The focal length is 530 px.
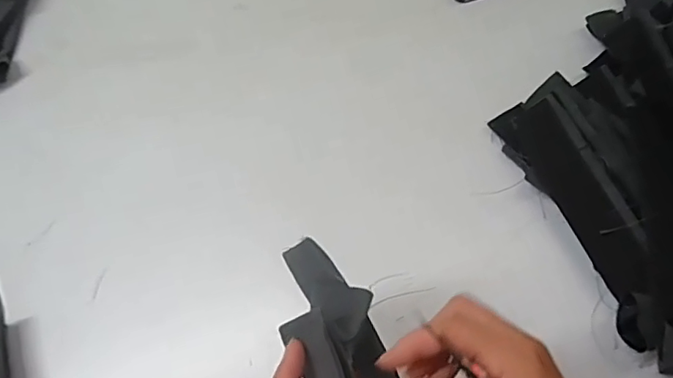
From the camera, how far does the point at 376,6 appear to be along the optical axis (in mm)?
553

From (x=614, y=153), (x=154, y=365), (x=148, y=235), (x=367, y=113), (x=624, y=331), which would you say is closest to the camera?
(x=624, y=331)

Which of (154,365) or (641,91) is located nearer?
(641,91)

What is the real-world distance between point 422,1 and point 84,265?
394 millimetres

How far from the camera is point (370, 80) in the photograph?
0.55 metres

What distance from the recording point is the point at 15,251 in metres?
0.49

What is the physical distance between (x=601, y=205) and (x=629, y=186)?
2.5 centimetres

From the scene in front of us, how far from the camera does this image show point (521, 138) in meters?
0.42

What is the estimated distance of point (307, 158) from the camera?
1.832 feet

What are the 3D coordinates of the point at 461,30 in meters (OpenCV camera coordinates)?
(0.132, -0.166, 0.523)

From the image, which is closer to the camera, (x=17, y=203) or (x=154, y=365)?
(x=154, y=365)

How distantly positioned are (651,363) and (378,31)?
0.39m

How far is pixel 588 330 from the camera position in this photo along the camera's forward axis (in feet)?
1.27

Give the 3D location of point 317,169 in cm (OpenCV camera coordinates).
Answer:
(-1.5, -2.2, 55.3)

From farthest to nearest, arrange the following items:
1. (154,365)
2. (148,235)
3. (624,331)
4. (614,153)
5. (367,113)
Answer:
(367,113), (148,235), (154,365), (614,153), (624,331)

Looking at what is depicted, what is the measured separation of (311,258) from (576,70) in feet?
1.03

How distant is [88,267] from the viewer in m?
0.47

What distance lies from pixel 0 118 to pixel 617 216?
21.85 inches

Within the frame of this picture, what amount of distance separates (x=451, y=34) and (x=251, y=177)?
0.25 m

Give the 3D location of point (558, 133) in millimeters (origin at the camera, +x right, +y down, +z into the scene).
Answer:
(178, -44, 398)

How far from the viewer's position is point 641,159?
0.37 m

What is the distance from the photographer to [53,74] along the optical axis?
1.845 ft
